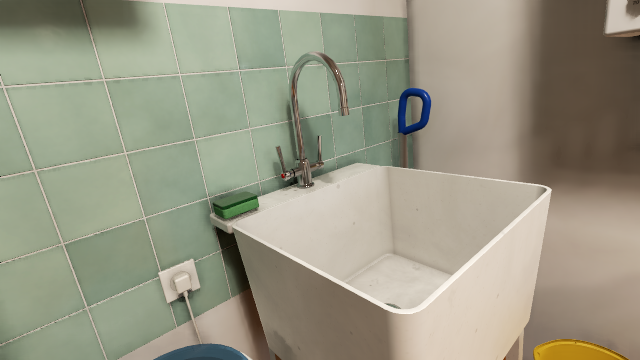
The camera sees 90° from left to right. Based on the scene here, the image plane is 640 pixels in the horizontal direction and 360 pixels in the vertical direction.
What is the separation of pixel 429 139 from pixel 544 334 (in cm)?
82.9

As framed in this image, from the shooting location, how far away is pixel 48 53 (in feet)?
1.917

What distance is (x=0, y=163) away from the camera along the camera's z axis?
563 millimetres

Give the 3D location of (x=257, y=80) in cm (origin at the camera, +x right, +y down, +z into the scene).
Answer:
(-16.7, -26.7, 86.2)

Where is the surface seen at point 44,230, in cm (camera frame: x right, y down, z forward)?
(-52.6, 9.6, 61.4)

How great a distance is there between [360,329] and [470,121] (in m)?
0.957

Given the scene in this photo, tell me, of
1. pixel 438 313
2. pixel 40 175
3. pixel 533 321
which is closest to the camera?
pixel 438 313

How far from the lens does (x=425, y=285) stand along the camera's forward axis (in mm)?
930

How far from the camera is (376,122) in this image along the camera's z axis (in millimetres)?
1201

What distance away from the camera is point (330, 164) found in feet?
3.531

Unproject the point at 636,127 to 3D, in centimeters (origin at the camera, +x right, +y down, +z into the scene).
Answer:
(83.1, -13.8, 84.4)

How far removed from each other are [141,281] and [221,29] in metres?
0.624

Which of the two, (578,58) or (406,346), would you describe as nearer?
(406,346)

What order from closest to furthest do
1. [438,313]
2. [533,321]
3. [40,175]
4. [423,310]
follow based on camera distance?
[423,310] → [438,313] → [40,175] → [533,321]

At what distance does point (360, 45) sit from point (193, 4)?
56.1cm

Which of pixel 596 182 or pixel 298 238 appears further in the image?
pixel 596 182

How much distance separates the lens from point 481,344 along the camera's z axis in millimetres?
572

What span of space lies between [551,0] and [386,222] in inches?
31.44

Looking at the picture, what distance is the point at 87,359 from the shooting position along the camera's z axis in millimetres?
689

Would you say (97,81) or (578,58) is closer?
(97,81)

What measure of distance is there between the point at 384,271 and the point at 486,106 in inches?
26.13

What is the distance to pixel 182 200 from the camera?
0.775m

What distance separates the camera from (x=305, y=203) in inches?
34.44
